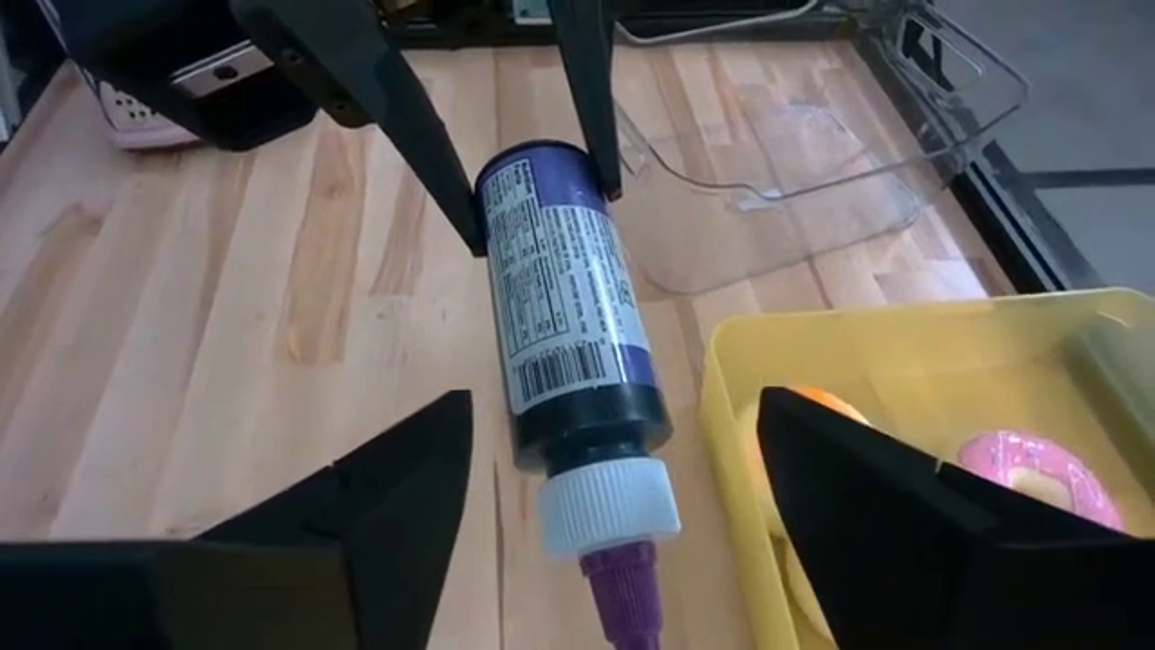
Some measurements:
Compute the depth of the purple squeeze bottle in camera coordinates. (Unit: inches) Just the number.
4.3
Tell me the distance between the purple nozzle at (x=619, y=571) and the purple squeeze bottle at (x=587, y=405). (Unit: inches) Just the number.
1.2
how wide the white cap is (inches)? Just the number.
0.6
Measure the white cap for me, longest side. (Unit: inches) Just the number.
1.0
